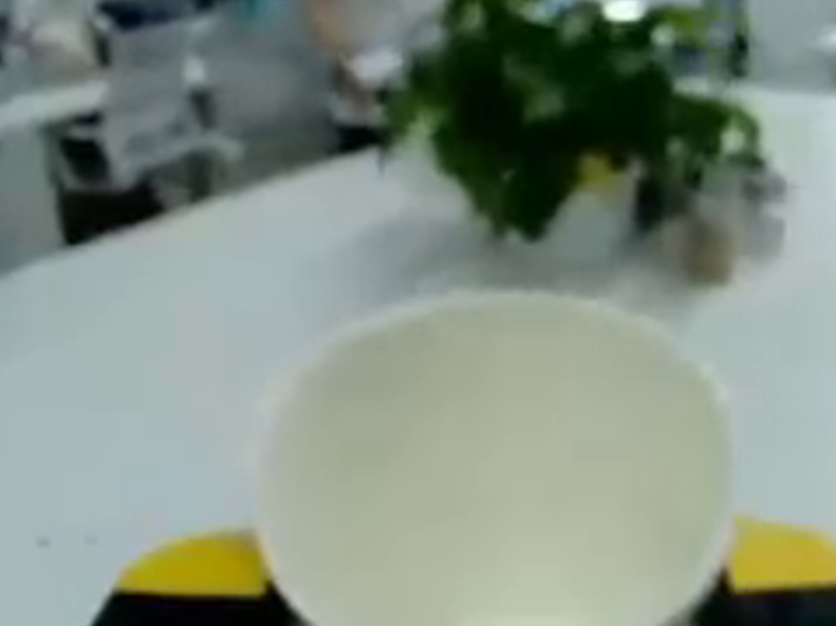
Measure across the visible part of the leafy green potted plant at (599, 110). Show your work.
True size ~ 37.4 cm
Opposite edges: (386, 110), (743, 110)
Size in pixels = 743 - 386 = 357 px
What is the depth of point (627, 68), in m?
0.669
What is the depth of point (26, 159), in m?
2.419
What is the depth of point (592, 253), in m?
0.787
